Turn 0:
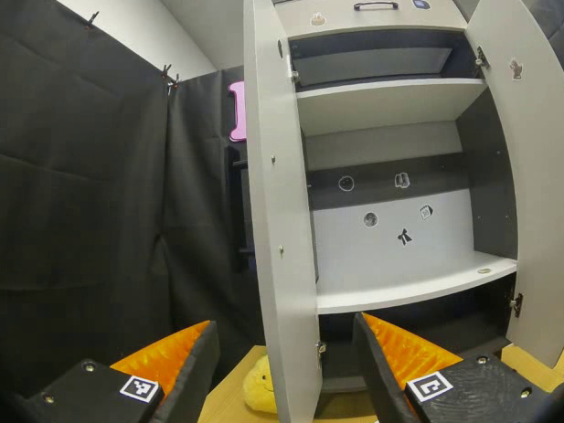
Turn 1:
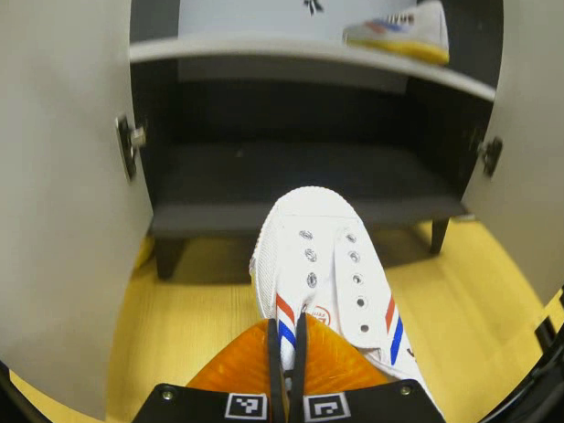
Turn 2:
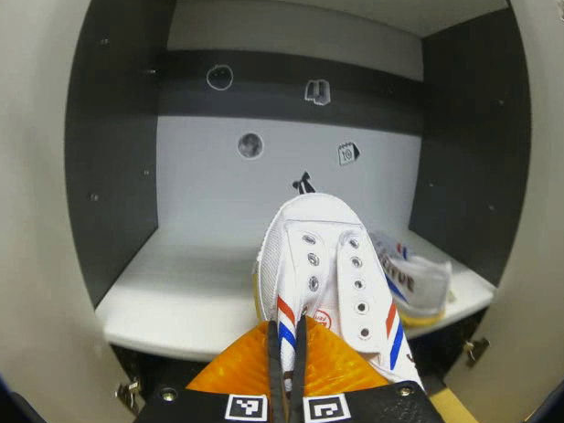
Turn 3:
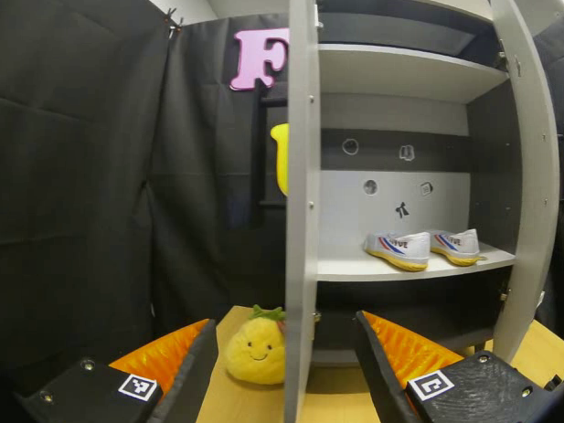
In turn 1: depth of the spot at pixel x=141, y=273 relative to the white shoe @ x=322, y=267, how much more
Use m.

0.14

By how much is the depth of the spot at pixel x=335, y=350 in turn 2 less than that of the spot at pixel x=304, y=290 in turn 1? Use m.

0.04

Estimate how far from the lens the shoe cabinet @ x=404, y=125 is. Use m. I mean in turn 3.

0.74

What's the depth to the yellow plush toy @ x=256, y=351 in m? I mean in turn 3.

0.61

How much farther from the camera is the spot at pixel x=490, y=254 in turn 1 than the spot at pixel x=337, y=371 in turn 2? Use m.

0.36

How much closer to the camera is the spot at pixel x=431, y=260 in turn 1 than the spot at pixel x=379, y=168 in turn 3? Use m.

0.33

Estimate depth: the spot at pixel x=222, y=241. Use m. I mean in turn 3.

1.17

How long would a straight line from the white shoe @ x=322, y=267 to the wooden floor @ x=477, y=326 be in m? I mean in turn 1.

0.31

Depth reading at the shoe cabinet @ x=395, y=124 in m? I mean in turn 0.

0.72

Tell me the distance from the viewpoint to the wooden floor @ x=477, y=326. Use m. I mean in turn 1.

0.30

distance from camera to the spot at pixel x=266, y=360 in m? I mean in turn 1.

0.10

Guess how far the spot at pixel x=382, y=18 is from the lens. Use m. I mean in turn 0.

0.49

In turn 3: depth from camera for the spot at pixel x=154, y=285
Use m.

1.26

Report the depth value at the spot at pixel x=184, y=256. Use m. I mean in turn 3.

1.20

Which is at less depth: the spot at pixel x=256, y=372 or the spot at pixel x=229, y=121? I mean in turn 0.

spot at pixel x=256, y=372

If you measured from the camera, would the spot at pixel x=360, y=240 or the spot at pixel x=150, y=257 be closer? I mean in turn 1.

spot at pixel x=360, y=240

